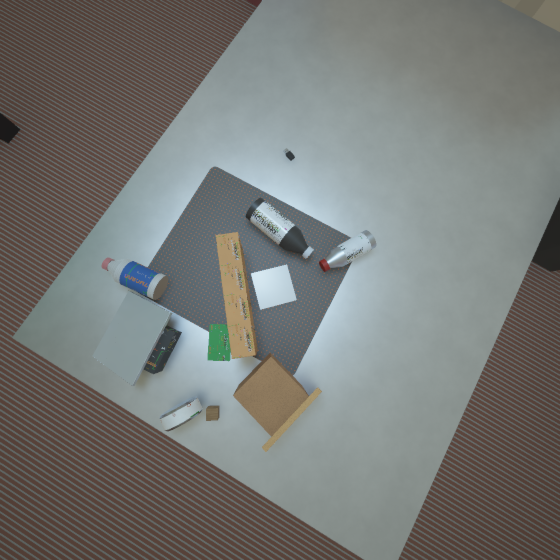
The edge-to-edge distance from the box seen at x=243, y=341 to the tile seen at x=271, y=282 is 0.011 m.
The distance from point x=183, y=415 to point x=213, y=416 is 0.078 m.
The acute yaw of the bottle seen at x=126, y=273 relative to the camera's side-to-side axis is 24°.
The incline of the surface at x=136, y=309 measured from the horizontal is 25°.
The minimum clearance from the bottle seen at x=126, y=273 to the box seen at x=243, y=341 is 0.138 m.
